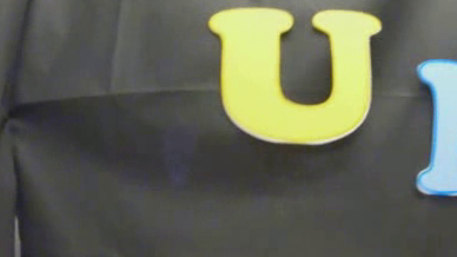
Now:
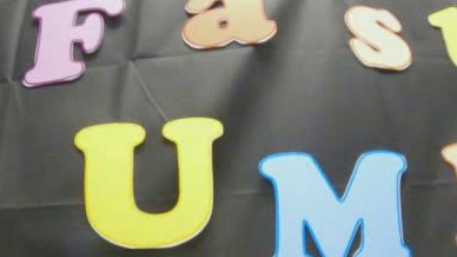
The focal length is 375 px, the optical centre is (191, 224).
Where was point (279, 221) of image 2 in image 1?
[437, 130]
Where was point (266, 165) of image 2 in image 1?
[425, 70]
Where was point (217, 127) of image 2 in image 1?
[374, 23]
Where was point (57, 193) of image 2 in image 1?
[185, 79]
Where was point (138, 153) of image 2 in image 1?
[285, 41]
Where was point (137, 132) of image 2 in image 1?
[284, 19]
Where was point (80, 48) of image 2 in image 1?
out of view
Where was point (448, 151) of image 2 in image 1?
out of view
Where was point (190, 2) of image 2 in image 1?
out of view
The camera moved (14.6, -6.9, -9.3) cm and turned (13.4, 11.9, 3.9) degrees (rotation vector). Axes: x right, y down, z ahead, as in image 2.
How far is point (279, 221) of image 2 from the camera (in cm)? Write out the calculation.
Same point in image 1: (437, 130)
Lens distortion: too large to triangulate
Depth by eye ≈ 84.9 cm
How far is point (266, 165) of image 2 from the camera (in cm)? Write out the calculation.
Same point in image 1: (425, 70)
Lens distortion: too large to triangulate
Depth by eye ≈ 85.6 cm
